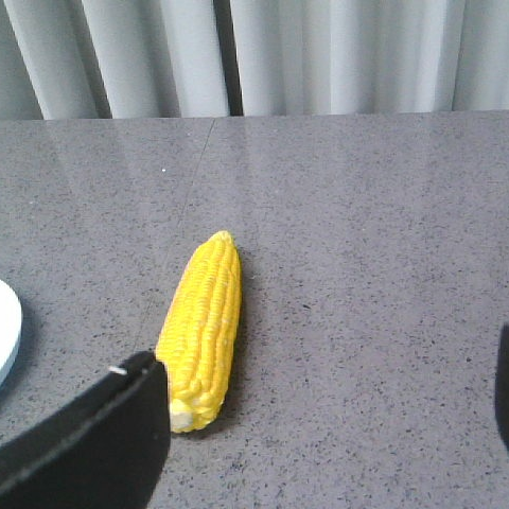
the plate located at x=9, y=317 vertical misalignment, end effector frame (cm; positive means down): 11
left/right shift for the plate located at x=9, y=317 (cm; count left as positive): 23
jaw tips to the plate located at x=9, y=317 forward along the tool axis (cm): 23
